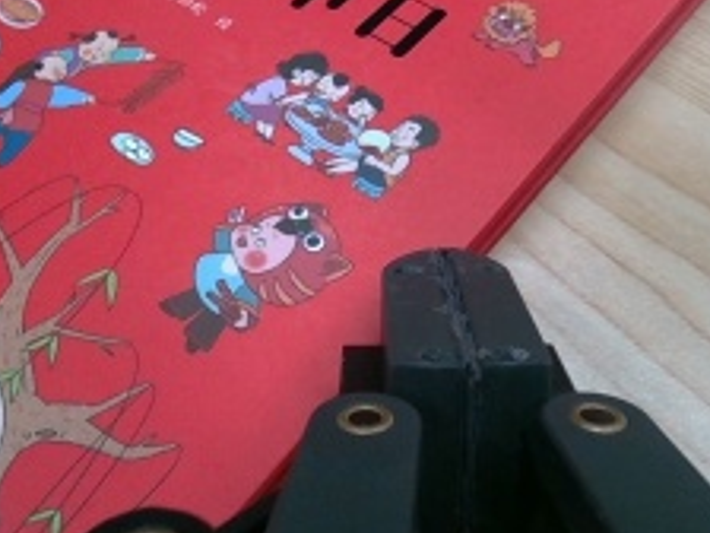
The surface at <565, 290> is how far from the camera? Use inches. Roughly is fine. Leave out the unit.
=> 5
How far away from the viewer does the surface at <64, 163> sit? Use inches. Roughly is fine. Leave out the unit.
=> 5
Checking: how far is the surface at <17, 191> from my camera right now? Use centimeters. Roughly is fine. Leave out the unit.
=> 12
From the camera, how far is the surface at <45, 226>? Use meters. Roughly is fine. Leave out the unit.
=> 0.12
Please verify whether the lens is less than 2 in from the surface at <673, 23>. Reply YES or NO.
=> NO
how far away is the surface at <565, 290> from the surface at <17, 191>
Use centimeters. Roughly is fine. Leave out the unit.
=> 10
